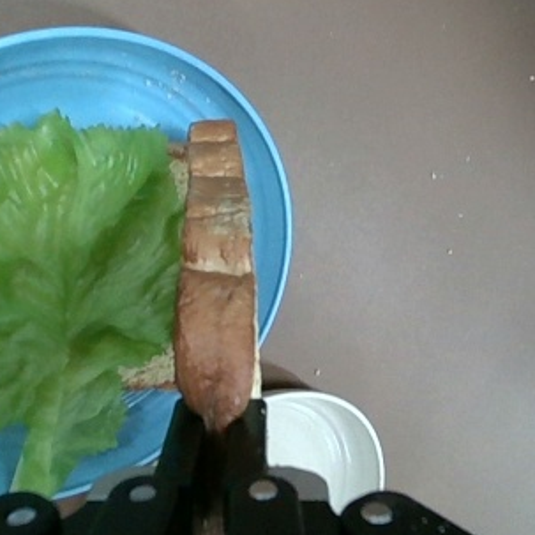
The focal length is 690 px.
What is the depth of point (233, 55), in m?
0.312
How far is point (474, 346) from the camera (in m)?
0.481
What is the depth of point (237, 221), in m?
0.170
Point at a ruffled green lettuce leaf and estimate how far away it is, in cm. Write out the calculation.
Position in the image: (29, 262)
Opposite edges: (10, 425), (43, 114)
Span in the image = √((43 − 10)² + (425 − 114)²) = 313 px
Actual span ≈ 11.3 cm
Distance = focal length × actual span ÷ span in the image = 690 × 11.3 ÷ 313 = 24.9 cm
